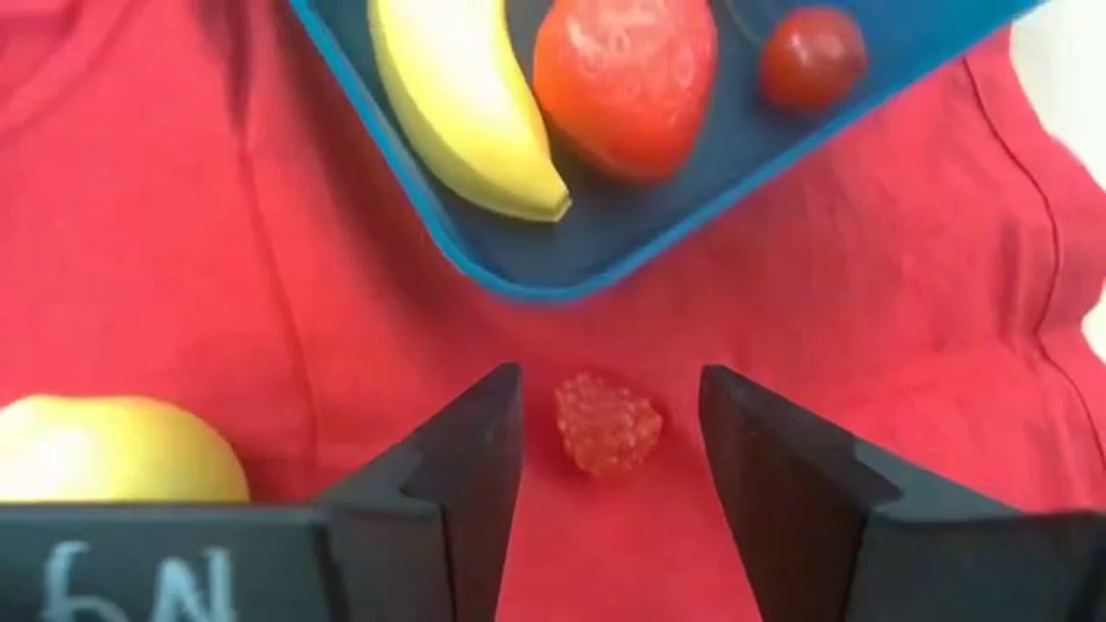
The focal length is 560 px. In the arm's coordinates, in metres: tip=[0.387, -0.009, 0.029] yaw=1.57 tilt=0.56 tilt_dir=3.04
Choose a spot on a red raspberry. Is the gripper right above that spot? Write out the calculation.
Red raspberry: at (607, 424)
Going straight down, the gripper lands at: (584, 407)
Gap right in the image ~ 0.005 m
Gap up in the image ~ -0.004 m
Image right, in the arm's axes = (cos(yaw), sin(yaw)) = (cos(1.57), sin(1.57)) = (0.001, 1.000)
Image up, in the arm's axes = (-sin(yaw), cos(yaw)) = (-1.000, 0.001)
Move = gap right * image right + gap up * image up = 0.005 * (0.001, 1.000) + (-0.004) * (-1.000, 0.001) = (0.004, 0.005) m
New position = tip + move = (0.387, -0.009) + (0.004, 0.005) = (0.391, -0.004) m
Distance to move = sqrt(0.004**2 + 0.005**2) = 0.006 m
Lined up (within 0.02 m)? 0.006 < 0.02, so yes
